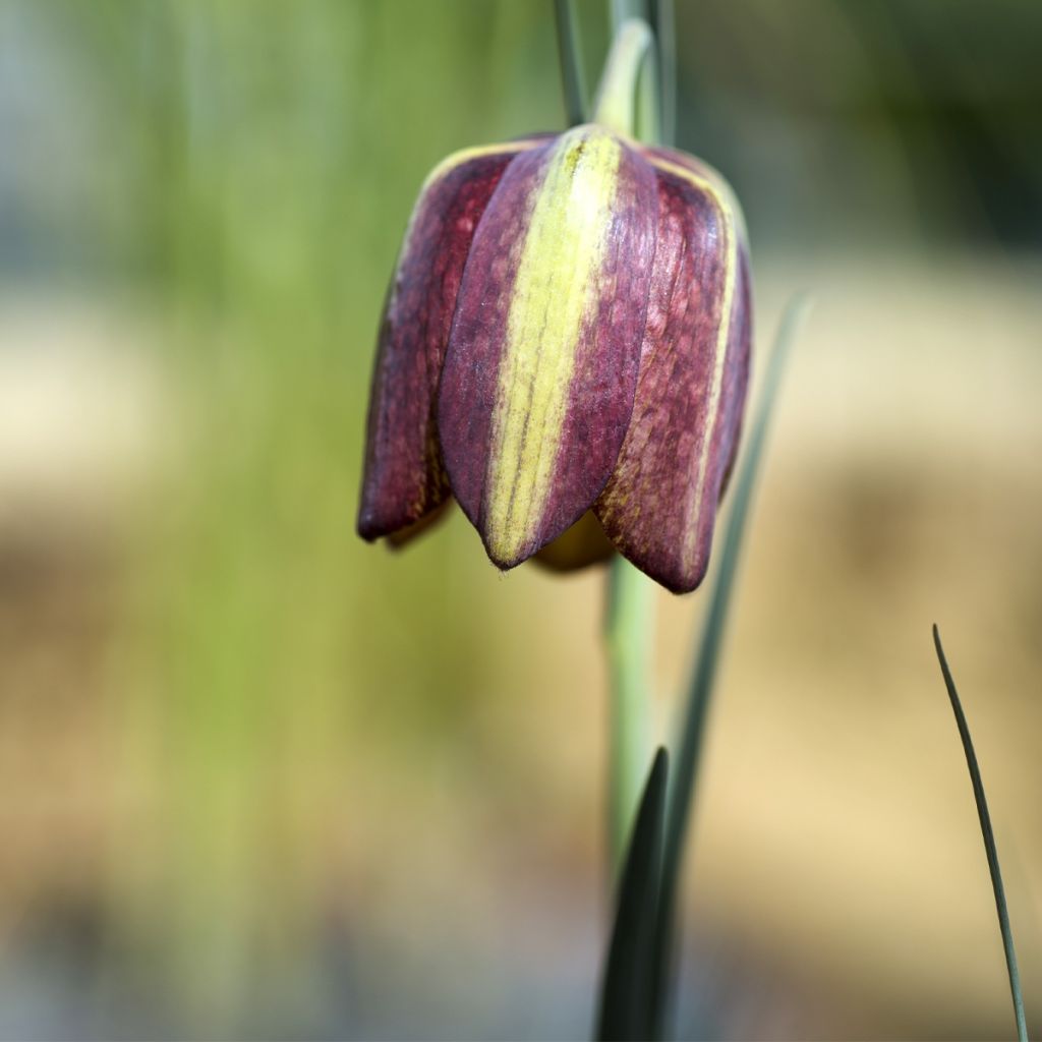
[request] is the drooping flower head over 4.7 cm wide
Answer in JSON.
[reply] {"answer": false}
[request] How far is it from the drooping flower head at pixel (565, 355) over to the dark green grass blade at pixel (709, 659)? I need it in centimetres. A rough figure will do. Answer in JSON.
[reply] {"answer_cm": 3}
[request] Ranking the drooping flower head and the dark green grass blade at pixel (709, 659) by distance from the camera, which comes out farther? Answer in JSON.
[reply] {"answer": "dark green grass blade"}
